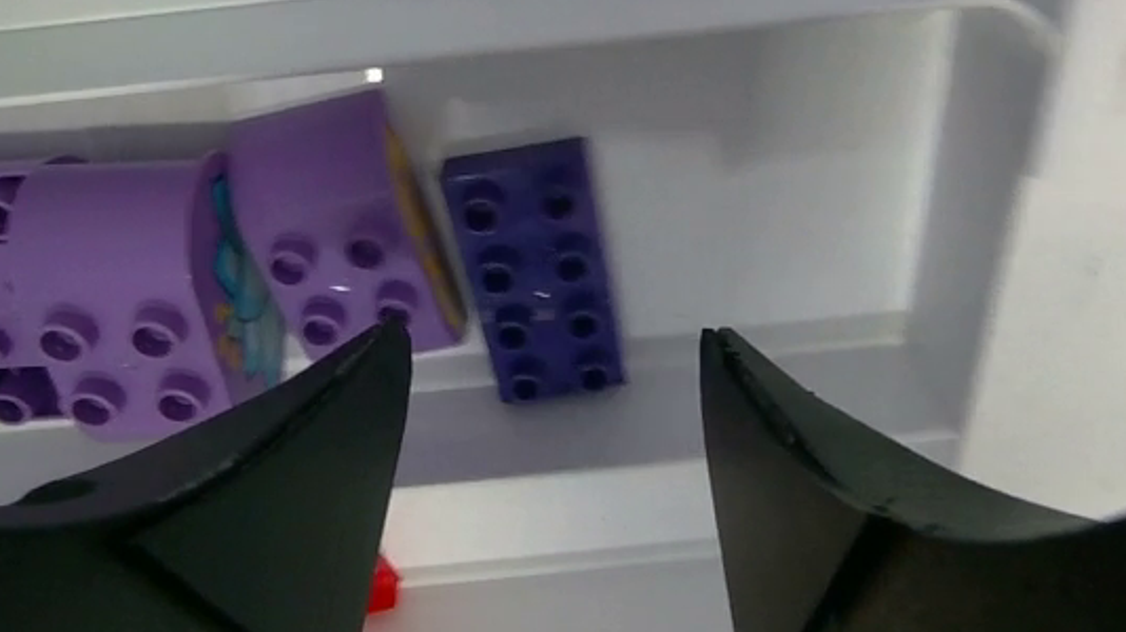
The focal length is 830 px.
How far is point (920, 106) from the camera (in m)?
0.176
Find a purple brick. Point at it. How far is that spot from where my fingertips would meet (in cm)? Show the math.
Where the fingertips would meet: pixel (552, 339), depth ≈ 14.9 cm
Purple brick: pixel (519, 203), depth ≈ 17.4 cm
Ahead = object depth − fingertip depth = 17.4 − 14.9 = 2.5 cm
Right of the fingertips ≈ -0.8 cm
Down from the fingertips ≈ -2.6 cm
Distance = √(ahead² + right² + down²) = √(2.5² + (-0.8)² + (-2.6)²) = 3.7 cm
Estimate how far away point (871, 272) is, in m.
0.199
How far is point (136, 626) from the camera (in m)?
0.061
